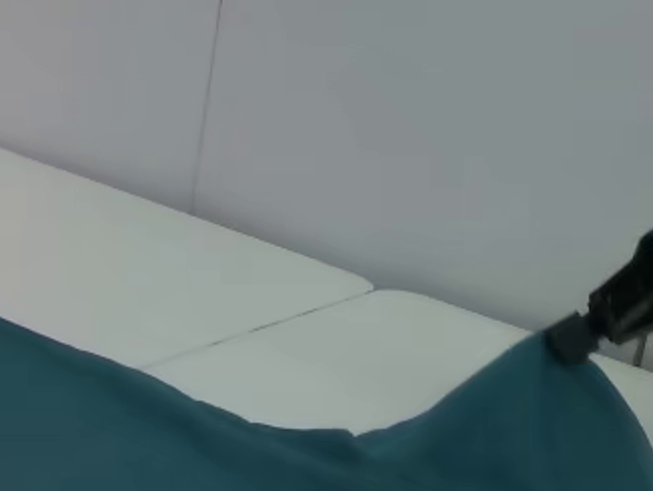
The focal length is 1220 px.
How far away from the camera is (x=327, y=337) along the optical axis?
0.74 m

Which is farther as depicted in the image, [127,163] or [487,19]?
[127,163]

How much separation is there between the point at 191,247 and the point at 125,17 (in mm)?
217

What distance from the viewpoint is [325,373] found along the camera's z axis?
26.85 inches

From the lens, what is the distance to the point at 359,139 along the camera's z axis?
0.89m

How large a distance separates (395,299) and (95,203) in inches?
9.94

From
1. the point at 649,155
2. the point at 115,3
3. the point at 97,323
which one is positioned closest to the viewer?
the point at 97,323

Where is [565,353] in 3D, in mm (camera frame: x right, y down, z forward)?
(115, 52, 589)

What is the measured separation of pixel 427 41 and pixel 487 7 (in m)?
0.05

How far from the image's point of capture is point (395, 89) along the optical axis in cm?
87.4

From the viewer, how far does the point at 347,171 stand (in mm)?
900

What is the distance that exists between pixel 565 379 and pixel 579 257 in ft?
0.83

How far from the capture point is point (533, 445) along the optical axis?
1.846 feet

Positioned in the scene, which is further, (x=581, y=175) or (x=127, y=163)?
(x=127, y=163)

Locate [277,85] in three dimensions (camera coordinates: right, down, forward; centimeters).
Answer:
(-3.7, -12.1, 91.8)

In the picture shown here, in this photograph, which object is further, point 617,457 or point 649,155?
point 649,155

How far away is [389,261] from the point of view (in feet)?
2.93

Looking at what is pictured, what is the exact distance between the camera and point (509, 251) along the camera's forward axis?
851mm

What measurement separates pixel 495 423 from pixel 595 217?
289 mm

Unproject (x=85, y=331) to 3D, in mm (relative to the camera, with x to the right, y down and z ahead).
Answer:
(-134, 48, 674)

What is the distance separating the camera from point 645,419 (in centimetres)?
70.6

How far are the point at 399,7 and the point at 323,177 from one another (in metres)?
0.14

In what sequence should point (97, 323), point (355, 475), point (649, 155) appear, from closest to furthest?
1. point (355, 475)
2. point (97, 323)
3. point (649, 155)
